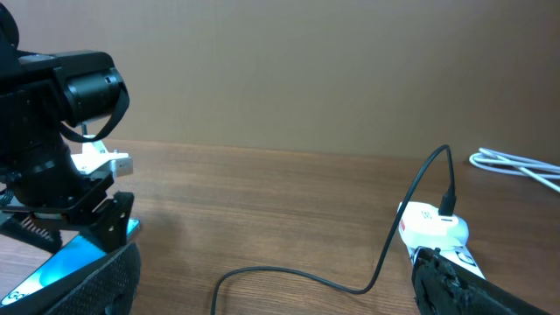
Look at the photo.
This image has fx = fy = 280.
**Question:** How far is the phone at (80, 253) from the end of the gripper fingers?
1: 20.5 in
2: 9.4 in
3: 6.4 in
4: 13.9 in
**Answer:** 4

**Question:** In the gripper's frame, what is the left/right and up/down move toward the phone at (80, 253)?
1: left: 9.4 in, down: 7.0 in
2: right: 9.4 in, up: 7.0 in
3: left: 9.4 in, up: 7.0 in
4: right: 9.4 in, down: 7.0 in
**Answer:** 1

